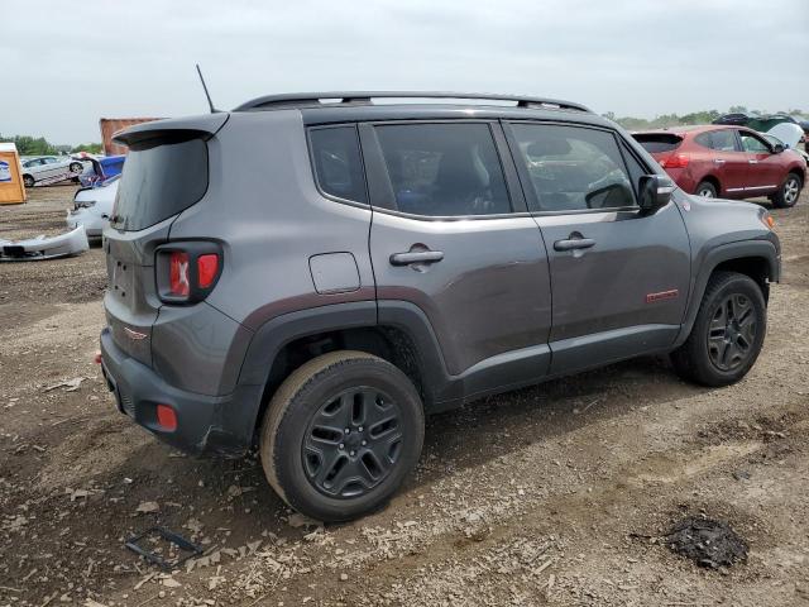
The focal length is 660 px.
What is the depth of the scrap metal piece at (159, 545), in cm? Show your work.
Opposite edges: (125, 541), (204, 548)
Actual span ≈ 34.2 cm
Span in pixels = sqrt((204 - 125)^2 + (548 - 541)^2) = 79 px
Distance from the camera = focal length * actual span / span in pixels = 660 * 34.2 / 79 = 285.7 cm
